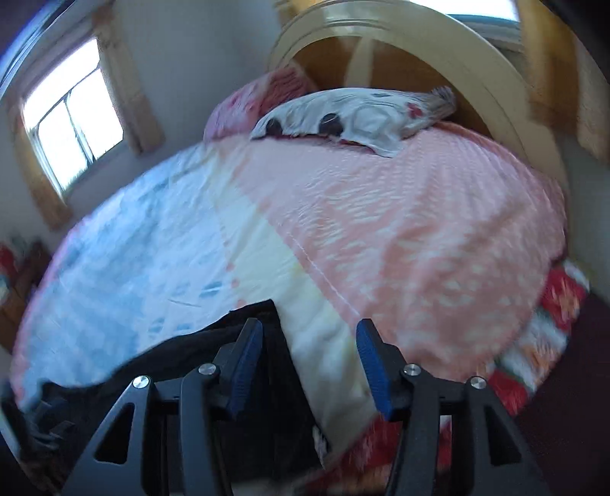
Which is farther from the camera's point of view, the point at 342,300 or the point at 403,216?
the point at 403,216

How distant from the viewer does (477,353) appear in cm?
13.2

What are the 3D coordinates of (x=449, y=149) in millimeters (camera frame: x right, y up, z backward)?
(263, 210, -337)

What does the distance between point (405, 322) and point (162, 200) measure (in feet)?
2.395

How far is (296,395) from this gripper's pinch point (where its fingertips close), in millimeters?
43

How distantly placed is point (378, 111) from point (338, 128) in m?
0.109

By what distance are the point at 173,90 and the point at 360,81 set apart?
1835 millimetres

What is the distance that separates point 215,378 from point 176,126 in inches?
93.78

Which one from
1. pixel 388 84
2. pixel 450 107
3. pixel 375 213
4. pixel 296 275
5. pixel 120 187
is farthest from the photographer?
pixel 120 187

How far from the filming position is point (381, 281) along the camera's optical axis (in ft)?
0.520

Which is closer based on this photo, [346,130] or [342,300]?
[342,300]

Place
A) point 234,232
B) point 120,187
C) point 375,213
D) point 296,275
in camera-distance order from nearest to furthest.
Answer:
1. point 296,275
2. point 375,213
3. point 234,232
4. point 120,187

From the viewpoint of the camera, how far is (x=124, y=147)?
148.2 cm

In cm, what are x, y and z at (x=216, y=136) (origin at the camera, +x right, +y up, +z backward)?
(-47.4, 65.5, -102.5)

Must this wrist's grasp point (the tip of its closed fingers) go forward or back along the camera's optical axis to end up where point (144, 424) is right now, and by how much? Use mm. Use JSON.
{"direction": "back", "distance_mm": 86}

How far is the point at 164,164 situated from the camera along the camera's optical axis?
108.2 centimetres

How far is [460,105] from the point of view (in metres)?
0.421

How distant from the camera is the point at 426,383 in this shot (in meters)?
0.065

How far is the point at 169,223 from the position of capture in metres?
0.472

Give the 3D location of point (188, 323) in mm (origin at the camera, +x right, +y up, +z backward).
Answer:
(-121, -62, -209)

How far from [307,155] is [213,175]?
0.285 meters

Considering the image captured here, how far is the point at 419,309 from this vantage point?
133mm

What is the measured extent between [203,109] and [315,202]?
86.43 inches

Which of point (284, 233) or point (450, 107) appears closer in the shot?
point (284, 233)

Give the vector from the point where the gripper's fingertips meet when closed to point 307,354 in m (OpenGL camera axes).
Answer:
(-0.001, -0.021, -0.010)

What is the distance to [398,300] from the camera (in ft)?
0.477

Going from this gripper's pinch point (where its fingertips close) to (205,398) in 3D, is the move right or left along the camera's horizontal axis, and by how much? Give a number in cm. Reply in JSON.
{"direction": "left", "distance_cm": 3.3}
